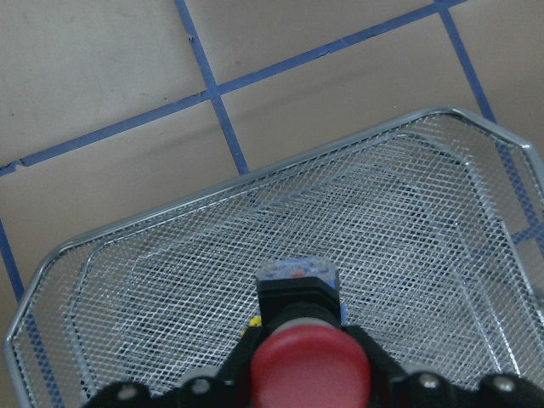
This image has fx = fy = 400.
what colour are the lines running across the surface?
Blue

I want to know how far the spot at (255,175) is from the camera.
The spot at (255,175) appears at a camera distance of 25.5 cm.

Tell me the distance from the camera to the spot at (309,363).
The camera is separated from the spot at (309,363) by 12.0 cm.

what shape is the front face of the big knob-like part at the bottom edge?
Round

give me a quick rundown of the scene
A metal mesh basket sits on a beige surface marked with a grid of blue lines. A black gripper mechanism with a round red part reaches in from the bottom edge. Something partly hidden behind it, with a bit of yellow showing, appears to be in or over the basket.

